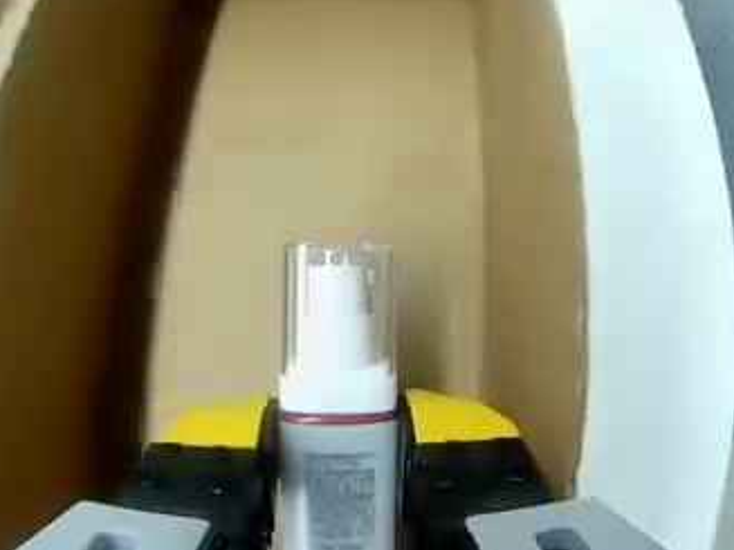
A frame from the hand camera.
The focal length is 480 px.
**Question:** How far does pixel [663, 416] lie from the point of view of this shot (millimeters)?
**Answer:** around 168 mm

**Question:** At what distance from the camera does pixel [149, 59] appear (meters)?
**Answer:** around 0.174 m

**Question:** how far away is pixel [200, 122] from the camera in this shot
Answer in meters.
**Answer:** around 0.189 m

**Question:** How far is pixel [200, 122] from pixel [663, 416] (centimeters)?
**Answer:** around 23.7 cm

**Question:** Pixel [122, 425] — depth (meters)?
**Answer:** around 0.168 m

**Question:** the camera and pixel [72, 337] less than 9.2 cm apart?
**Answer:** no

